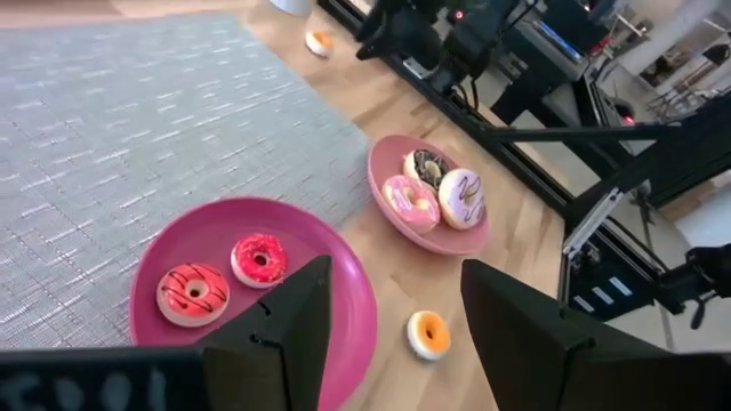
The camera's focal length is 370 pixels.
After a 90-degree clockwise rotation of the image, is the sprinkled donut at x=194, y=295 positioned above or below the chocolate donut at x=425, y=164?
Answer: above
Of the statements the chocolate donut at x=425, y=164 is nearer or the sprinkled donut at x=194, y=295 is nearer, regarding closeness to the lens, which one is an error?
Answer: the chocolate donut is nearer
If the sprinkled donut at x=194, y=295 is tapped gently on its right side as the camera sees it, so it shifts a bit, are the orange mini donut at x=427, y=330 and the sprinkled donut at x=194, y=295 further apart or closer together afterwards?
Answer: further apart
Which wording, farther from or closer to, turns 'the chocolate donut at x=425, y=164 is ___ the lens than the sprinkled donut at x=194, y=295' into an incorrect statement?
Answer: closer to
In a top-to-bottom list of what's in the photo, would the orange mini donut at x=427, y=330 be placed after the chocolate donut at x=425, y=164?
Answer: yes
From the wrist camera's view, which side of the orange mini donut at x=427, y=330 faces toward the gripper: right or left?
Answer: left
